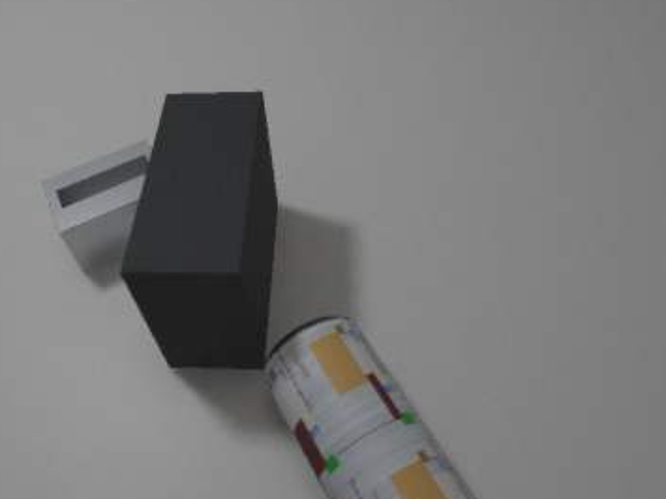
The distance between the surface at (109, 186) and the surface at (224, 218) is 14 centimetres.
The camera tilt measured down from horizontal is 55 degrees.
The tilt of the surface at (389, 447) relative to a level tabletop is 5 degrees.
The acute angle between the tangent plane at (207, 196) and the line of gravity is 90 degrees.
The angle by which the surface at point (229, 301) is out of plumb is 0 degrees.
